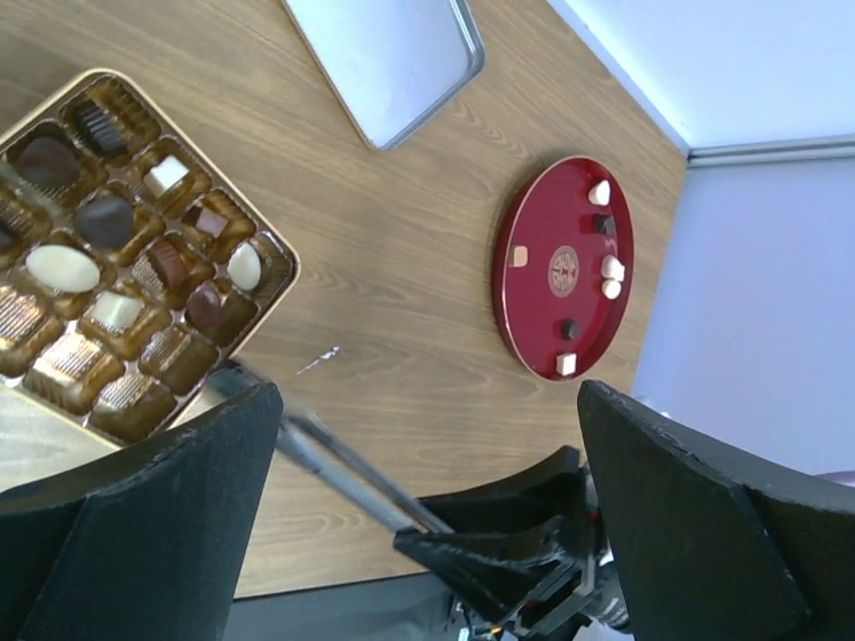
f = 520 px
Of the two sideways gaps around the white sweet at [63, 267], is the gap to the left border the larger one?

No

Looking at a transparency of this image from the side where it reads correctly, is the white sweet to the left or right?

Left

